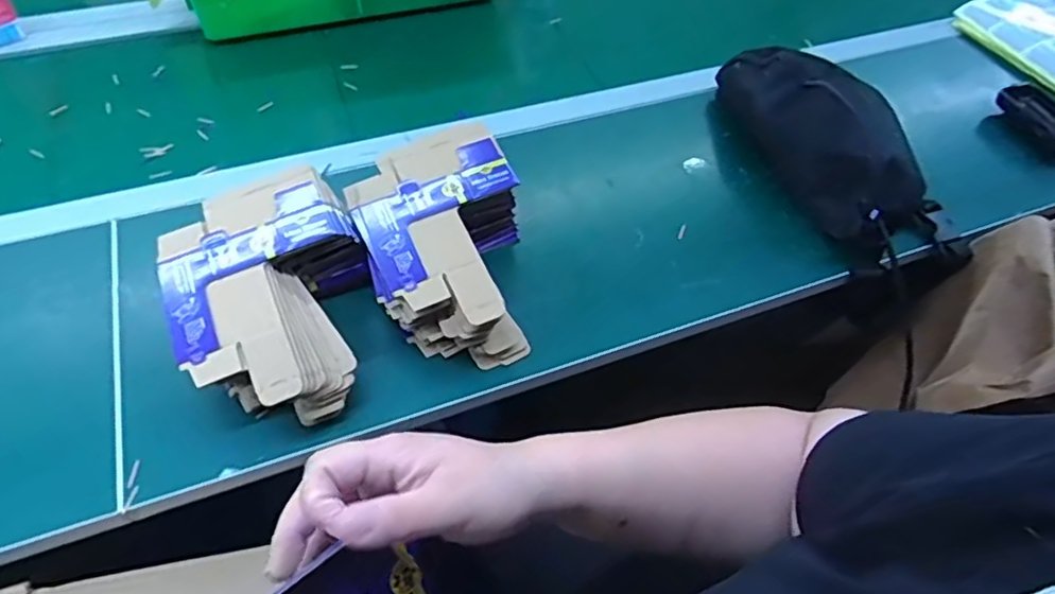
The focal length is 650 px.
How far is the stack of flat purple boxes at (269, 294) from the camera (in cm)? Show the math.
Edge pixels: (306, 166), (306, 427)
Actual size ≈ 20.8 cm
Apparent size = 427 − 166 = 261 px
Distance from the camera = focal length × actual size / apparent size = 650 × 20.8 / 261 = 51.8 cm
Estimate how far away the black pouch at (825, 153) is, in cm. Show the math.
Edge pixels: (781, 46), (947, 259)
Actual size ≈ 27.2 cm
Apparent size = √((947 − 781)² + (259 − 46)²) = 270 px
Distance from the camera = focal length × actual size / apparent size = 650 × 27.2 / 270 = 65.5 cm
